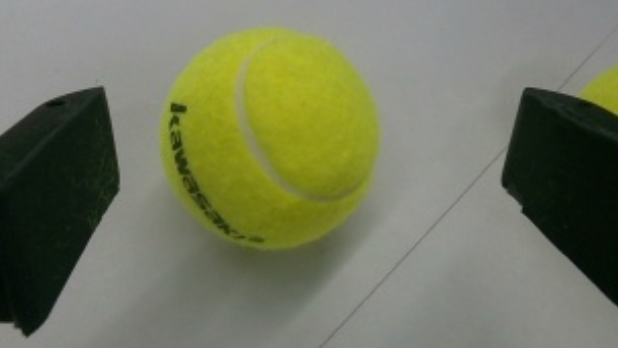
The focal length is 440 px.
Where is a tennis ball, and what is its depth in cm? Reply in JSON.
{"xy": [269, 125], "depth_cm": 10.6}
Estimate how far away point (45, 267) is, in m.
0.071
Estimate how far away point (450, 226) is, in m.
0.163
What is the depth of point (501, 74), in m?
0.204
